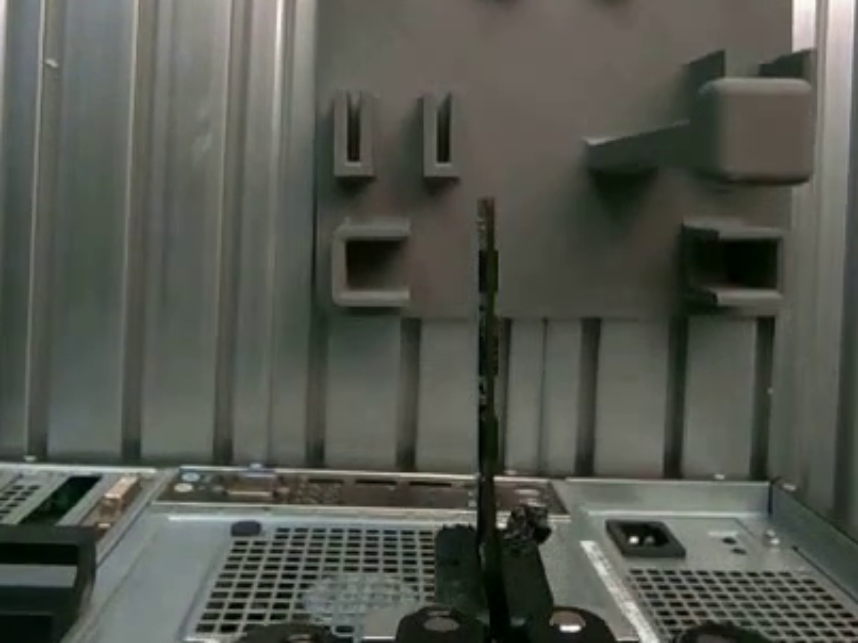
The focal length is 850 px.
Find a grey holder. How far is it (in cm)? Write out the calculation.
Pixel: (371, 279)
Endpoints: (370, 220), (370, 307)
Span in the image = 307 − 220 = 87 px
Physical span ≈ 3.3 cm
Depth = focal length × physical span / span in the image = 850 × 3.3 / 87 = 32.2 cm
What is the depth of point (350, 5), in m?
0.357
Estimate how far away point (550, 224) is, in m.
0.363
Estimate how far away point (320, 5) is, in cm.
35.7
